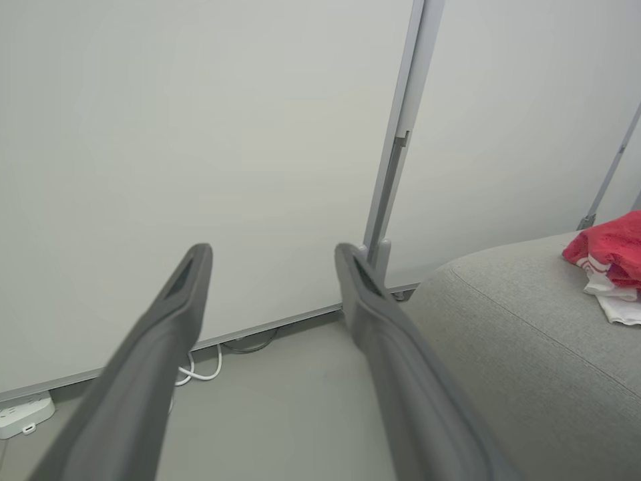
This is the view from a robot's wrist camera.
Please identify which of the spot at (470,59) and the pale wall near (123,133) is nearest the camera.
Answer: the pale wall near (123,133)
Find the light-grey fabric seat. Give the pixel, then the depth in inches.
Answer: (525,361), 16.6 inches
